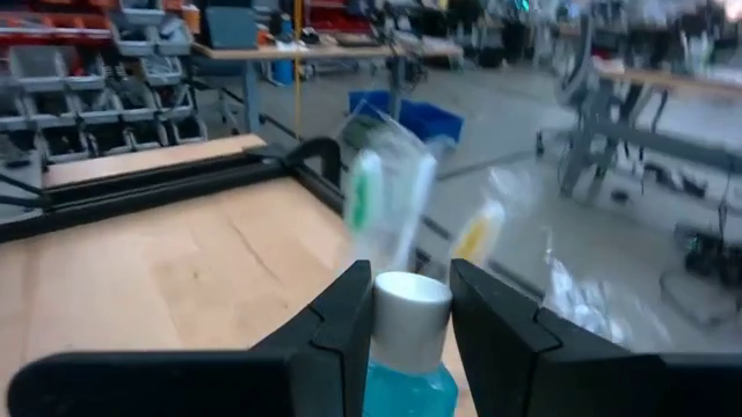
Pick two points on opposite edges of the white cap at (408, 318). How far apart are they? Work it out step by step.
Real span ≈ 2.5 cm
Edges: (400, 371), (415, 274)
Span in pixels = √((415 - 400)² + (371 - 274)²) = 98 px
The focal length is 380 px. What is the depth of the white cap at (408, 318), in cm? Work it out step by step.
Depth = focal length × real span / span in pixels = 380 × 2.5 / 98 = 9.7 cm
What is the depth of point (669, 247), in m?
2.00
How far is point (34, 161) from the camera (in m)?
0.47
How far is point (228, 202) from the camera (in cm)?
46.8
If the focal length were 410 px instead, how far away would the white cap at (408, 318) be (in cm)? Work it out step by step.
Depth = focal length × real span / span in pixels = 410 × 2.5 / 98 = 10.5 cm
